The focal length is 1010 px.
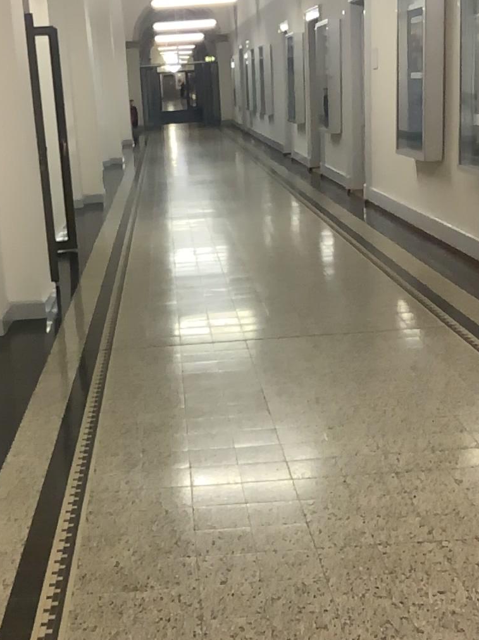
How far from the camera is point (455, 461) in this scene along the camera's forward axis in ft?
13.3

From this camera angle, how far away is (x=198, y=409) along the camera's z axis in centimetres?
484

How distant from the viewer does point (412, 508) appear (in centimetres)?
365

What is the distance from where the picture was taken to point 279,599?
10.0 ft

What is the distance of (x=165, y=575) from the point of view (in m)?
3.23
